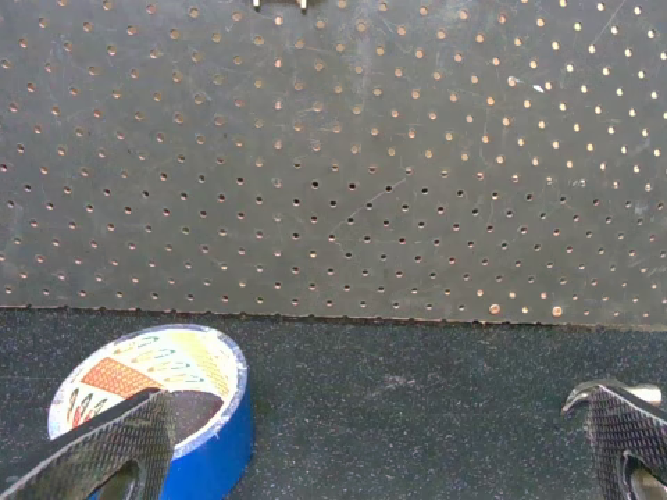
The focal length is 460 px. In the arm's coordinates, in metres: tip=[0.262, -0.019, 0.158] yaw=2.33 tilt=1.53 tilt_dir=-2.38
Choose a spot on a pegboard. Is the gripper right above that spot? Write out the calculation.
Pegboard: pixel (384, 165)
Going straight down, the gripper lands: below the image
Error right in the image ≈ 0.000 m
Error up in the image ≈ 0.231 m
Image right, in the arm's axes = (cos(yaw), sin(yaw)) = (cos(2.33), sin(2.33)) = (-0.688, 0.725)
Image up, in the arm's axes = (-sin(yaw), cos(yaw)) = (-0.725, -0.688)
Move = error right × image right + error up × image up = 0.000 × (-0.688, 0.725) + 0.231 × (-0.725, -0.688) = (-0.167, -0.159) m
Target = tip + move = (0.262, -0.019) + (-0.167, -0.159) = (0.095, -0.178) m
Length of the move = √((-0.167)² + (-0.159)²) = 0.231 m
Lined up (within 0.02 m)? 0.231 ≥ 0.02, so no
